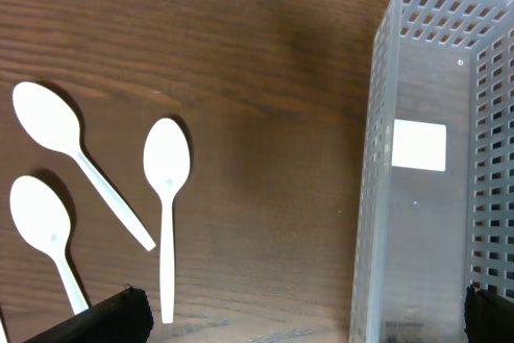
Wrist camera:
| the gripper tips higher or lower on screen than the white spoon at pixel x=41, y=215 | Lower. |
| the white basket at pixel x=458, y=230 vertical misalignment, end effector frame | 4.1 inches down. |
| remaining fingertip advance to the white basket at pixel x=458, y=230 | 7.7 inches. |
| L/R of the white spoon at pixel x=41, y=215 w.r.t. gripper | Left. |
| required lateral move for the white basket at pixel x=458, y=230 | Right. |
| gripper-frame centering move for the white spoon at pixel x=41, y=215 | 8.3 inches left, 2.7 inches down. |
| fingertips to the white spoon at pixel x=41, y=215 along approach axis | 6.4 inches. |
